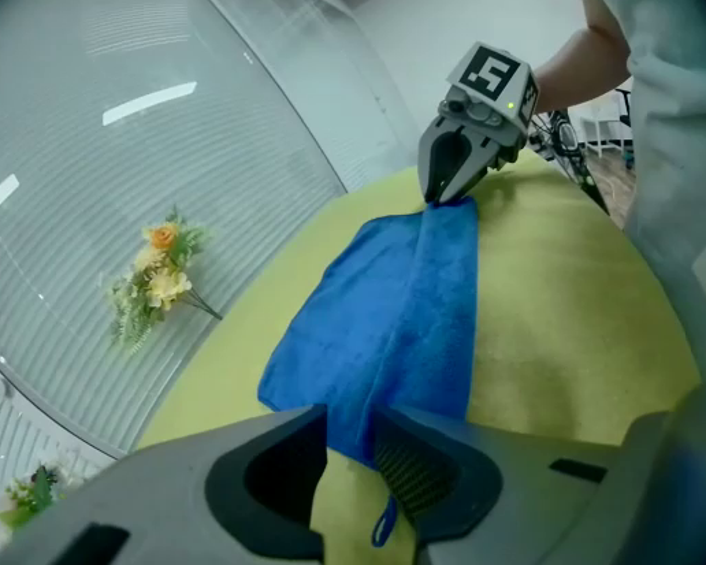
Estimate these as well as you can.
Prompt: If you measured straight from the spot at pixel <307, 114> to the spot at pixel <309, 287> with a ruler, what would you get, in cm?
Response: The estimated distance from the spot at pixel <309, 287> to the spot at pixel <307, 114> is 82.0 cm.

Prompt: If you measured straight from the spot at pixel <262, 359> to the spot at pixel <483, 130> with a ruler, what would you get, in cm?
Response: The estimated distance from the spot at pixel <483, 130> to the spot at pixel <262, 359> is 37.0 cm.

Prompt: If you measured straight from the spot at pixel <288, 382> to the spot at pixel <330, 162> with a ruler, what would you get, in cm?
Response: The estimated distance from the spot at pixel <330, 162> to the spot at pixel <288, 382> is 86.0 cm.

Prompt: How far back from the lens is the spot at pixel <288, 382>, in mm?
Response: The range from the camera to the spot at pixel <288, 382> is 158 mm.

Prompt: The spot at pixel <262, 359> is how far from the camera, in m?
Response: Seen from the camera, the spot at pixel <262, 359> lies at a depth of 0.217 m.

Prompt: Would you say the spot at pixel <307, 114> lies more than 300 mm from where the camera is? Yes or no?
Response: yes

